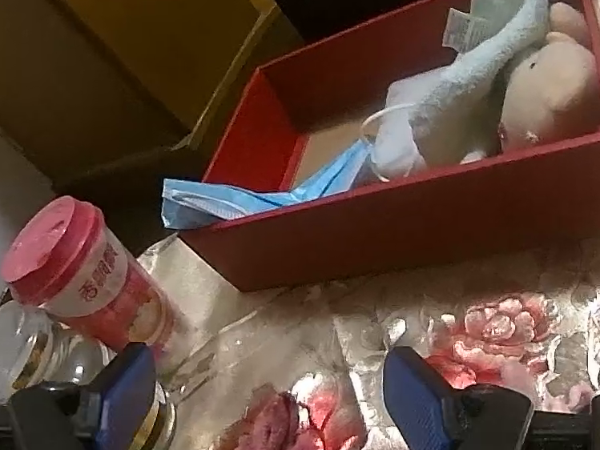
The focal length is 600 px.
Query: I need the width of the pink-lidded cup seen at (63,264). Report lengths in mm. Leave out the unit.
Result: 62
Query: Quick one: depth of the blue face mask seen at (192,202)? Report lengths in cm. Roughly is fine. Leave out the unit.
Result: 37
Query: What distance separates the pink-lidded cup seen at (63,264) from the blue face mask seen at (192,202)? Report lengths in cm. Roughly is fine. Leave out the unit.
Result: 9
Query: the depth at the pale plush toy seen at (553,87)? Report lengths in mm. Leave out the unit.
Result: 271
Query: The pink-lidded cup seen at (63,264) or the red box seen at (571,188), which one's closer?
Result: red box
